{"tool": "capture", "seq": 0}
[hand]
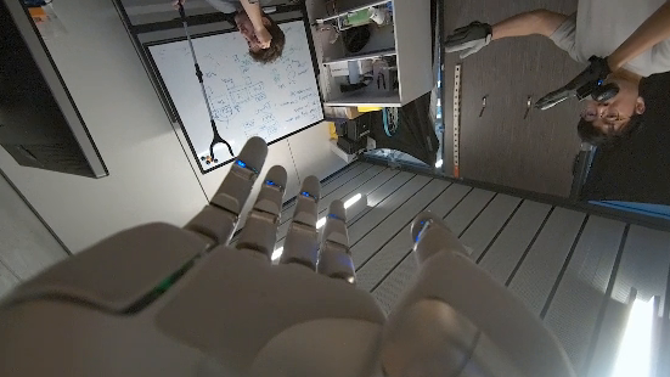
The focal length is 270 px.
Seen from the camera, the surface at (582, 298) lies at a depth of 135cm.
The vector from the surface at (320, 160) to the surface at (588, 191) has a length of 231cm.
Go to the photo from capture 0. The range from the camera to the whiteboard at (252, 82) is 210cm.
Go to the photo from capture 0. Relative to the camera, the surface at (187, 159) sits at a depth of 218cm.
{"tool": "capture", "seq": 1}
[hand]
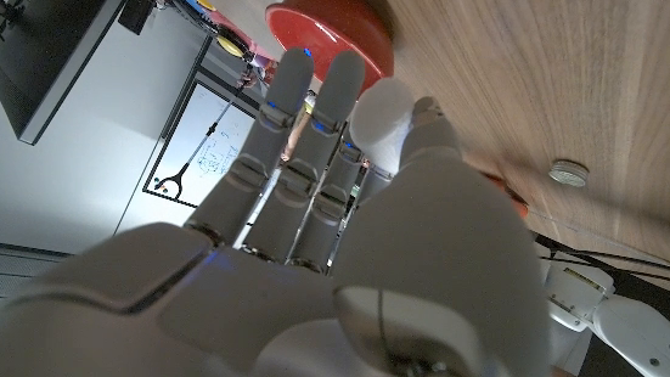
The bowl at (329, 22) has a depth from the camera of 24cm.
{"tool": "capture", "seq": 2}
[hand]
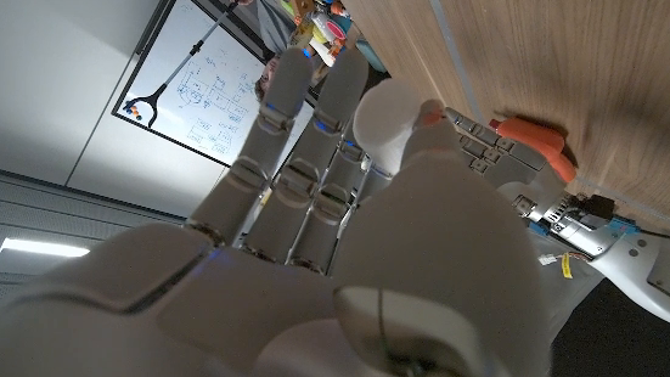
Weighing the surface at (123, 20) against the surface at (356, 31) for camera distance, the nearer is the surface at (356, 31).
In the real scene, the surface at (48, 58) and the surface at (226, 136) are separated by 97cm, point to point.
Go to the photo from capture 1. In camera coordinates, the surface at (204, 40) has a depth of 186cm.
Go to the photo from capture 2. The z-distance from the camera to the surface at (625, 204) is 48cm.
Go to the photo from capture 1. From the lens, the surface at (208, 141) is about 202cm away.
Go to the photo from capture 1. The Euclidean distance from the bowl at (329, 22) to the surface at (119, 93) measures 222cm.
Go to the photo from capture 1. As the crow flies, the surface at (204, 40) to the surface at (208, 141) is 60cm.
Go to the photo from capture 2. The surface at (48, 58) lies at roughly 166cm from the camera.
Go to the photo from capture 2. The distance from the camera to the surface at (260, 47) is 192cm.
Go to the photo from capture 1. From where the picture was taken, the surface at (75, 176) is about 192cm away.
